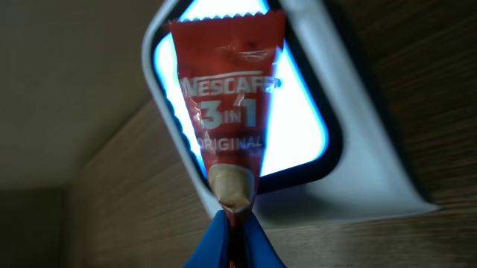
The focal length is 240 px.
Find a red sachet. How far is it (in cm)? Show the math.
Location: (227, 47)
Edge pixels: (226, 18), (246, 210)
Span in pixels = √((246 - 226)² + (210 - 18)²) = 193 px
Real span ≈ 5.9 cm
Distance = focal length × real span / span in pixels = 240 × 5.9 / 193 = 7.3 cm
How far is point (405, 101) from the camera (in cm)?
12.2
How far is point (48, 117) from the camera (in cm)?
32.6
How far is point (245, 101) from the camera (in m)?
0.075
